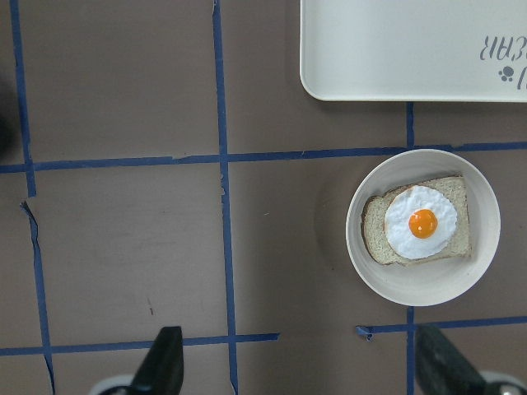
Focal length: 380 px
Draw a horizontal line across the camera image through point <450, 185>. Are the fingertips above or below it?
Below.

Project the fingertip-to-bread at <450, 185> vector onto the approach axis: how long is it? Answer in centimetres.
About 32.7 centimeters.

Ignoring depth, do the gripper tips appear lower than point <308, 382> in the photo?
No.

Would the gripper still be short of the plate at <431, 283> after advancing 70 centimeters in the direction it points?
No.

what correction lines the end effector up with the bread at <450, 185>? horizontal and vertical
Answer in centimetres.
Right: 21.7 centimeters and up: 3.8 centimeters.

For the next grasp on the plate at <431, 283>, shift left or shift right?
Right.

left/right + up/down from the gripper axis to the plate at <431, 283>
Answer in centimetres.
Right: 20.2 centimeters and down: 9.2 centimeters.

